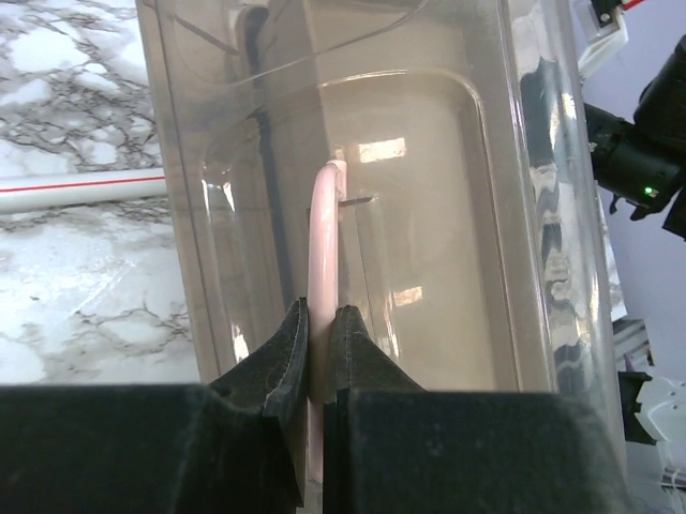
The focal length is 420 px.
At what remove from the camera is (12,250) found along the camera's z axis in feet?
1.114

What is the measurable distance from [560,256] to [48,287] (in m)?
0.382

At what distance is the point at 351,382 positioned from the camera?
78mm

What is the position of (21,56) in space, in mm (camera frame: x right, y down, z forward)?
(-279, -178, 359)

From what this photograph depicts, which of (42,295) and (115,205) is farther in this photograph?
(115,205)

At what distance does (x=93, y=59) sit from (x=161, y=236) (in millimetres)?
175

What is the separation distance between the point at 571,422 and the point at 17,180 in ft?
1.358

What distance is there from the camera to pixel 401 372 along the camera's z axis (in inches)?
3.38

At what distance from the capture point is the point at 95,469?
30 mm

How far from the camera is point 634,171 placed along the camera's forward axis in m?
0.331

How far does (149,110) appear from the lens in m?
0.407

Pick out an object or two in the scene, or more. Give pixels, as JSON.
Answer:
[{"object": "pink handle", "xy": [325, 225]}]

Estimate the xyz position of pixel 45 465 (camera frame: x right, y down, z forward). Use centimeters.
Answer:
(-2.2, 1.5, 3.0)

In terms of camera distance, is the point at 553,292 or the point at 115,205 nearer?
the point at 553,292

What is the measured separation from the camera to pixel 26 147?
13.87 inches

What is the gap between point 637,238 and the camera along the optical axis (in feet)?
2.538

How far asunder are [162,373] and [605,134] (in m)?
0.433
